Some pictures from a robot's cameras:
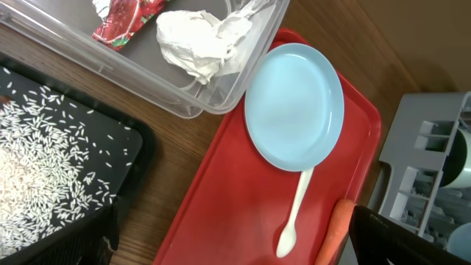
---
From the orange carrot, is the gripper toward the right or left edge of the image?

left

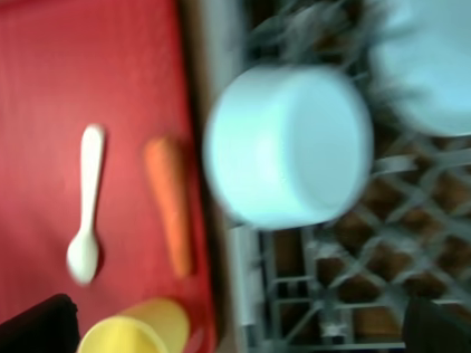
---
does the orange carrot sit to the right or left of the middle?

left

